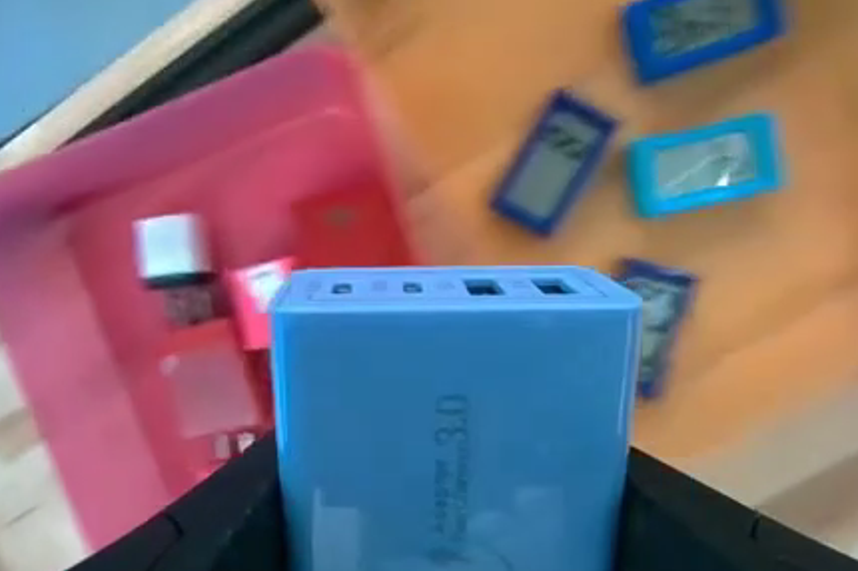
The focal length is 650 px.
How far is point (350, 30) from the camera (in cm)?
30.5
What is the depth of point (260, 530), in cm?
7.8
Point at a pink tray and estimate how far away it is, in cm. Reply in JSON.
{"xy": [132, 294], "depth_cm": 33.7}
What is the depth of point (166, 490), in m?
0.351
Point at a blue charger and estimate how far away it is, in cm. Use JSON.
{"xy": [451, 474], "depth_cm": 8.1}
